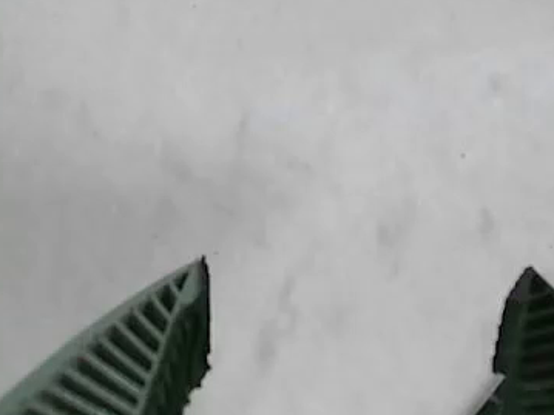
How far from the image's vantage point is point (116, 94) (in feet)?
0.706

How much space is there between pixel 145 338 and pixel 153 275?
0.099 meters

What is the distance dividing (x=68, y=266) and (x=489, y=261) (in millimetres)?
122

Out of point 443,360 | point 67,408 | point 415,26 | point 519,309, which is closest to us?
point 67,408

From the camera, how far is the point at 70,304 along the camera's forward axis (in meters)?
0.200

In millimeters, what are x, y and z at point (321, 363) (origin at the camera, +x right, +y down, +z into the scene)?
(12, 43, 198)

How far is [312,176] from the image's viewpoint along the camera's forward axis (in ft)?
0.691

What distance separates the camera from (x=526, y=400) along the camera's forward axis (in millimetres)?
97

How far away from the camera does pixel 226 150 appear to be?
0.695 ft

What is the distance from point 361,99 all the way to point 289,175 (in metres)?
0.034

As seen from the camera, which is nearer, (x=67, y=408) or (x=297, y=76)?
(x=67, y=408)

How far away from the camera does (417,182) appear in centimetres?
21.1

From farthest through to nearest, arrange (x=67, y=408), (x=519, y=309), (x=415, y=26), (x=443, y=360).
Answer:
(x=415, y=26), (x=443, y=360), (x=519, y=309), (x=67, y=408)

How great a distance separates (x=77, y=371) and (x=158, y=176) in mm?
118

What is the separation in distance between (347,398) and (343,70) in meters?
0.098

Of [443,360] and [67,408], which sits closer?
[67,408]

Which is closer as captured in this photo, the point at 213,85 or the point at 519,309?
the point at 519,309

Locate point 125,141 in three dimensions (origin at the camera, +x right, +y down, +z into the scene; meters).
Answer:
(-0.047, -0.020, 0.212)

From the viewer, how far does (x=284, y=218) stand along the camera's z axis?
20.7 centimetres

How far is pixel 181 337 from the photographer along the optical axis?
106 mm

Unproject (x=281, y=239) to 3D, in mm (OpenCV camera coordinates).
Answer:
(1, 9, 206)

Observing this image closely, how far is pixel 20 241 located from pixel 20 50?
0.062 meters

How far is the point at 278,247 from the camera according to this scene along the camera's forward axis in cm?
20.6
